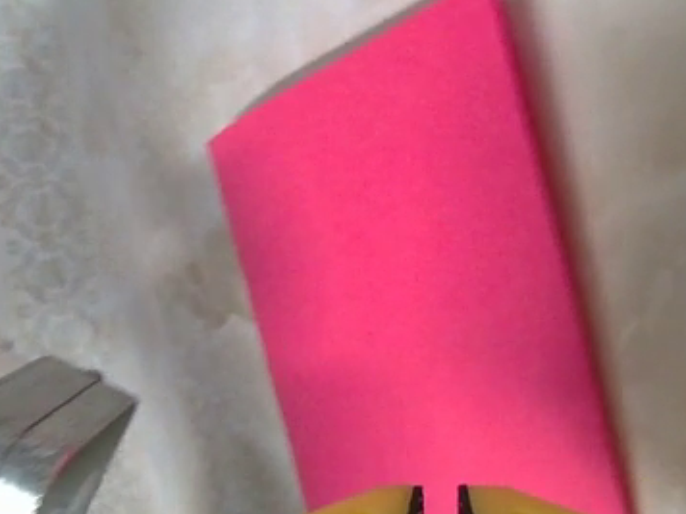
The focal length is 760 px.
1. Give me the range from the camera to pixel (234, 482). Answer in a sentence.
It's about 22.7 centimetres away.
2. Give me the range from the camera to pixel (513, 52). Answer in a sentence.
It's about 10.2 centimetres away.
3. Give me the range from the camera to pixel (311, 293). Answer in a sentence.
It's about 16.1 centimetres away.
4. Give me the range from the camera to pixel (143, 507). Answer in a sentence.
It's about 32.7 centimetres away.
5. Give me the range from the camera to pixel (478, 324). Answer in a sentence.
It's about 11.7 centimetres away.
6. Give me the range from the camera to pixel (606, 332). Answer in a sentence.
It's about 9.7 centimetres away.
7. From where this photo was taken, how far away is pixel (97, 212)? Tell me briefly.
30.4 centimetres.
